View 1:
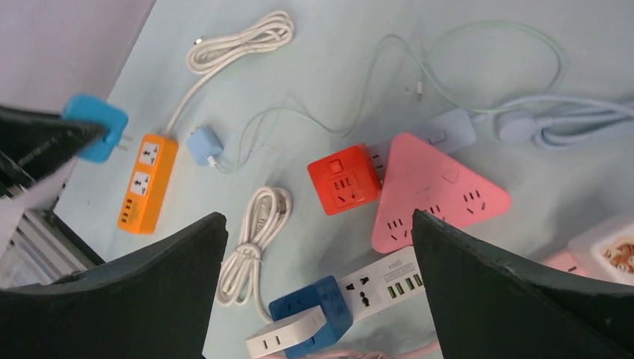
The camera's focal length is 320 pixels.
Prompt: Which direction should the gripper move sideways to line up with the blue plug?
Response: left

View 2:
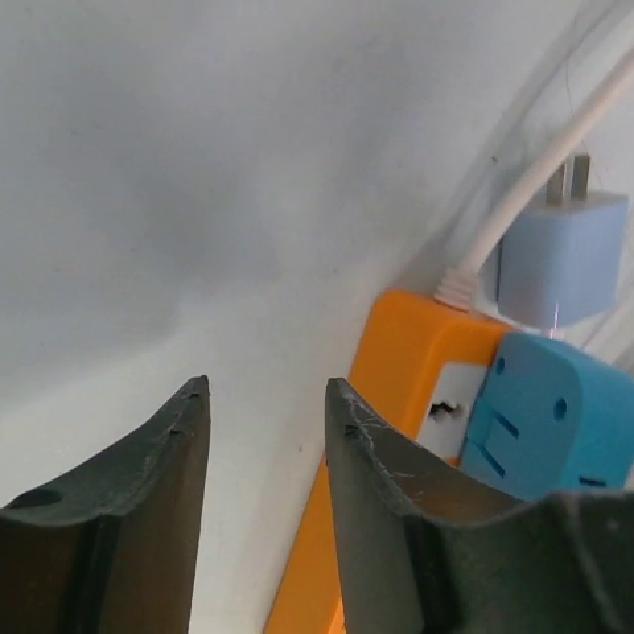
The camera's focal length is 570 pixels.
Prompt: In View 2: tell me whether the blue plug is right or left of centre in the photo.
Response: right

